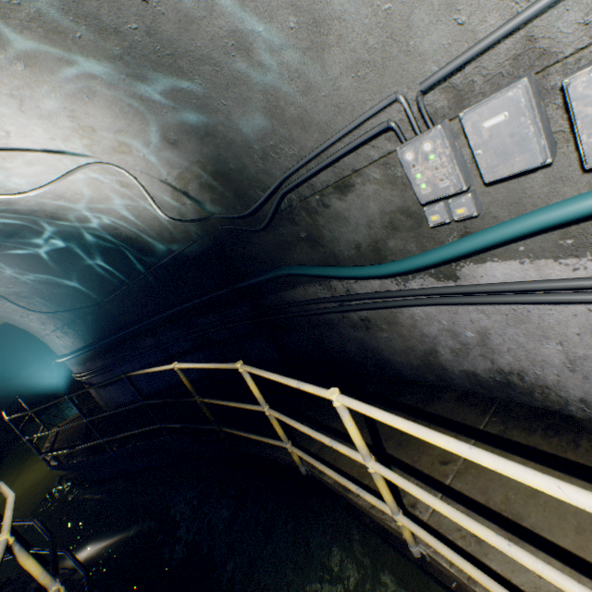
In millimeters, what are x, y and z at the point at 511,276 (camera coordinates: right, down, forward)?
(1427, -132, 1964)

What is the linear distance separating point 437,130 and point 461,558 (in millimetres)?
2270

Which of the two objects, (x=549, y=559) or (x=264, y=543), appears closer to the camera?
(x=549, y=559)

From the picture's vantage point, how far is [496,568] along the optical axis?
1.63m

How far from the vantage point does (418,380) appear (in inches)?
126

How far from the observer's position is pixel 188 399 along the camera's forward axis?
3.75 m

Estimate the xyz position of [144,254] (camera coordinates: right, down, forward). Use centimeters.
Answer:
(-239, -65, 468)

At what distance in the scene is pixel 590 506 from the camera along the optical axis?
74cm

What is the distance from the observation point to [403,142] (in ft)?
6.09

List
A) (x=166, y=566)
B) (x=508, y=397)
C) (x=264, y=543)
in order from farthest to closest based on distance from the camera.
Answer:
(x=166, y=566) → (x=264, y=543) → (x=508, y=397)

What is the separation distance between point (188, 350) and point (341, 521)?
384cm

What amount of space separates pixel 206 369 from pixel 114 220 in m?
3.09

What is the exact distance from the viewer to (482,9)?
1.27m

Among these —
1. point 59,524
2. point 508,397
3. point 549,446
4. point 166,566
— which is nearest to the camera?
point 549,446

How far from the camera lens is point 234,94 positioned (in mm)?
2141

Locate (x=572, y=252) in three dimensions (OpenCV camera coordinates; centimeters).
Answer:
(154, -24, 166)

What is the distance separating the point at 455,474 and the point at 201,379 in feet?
15.8

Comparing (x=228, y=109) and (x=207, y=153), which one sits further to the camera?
(x=207, y=153)

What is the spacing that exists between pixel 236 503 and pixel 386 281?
3747 mm

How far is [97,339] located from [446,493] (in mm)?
6385

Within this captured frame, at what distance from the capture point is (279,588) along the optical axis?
295cm

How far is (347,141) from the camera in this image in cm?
212

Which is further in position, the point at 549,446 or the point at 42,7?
the point at 549,446
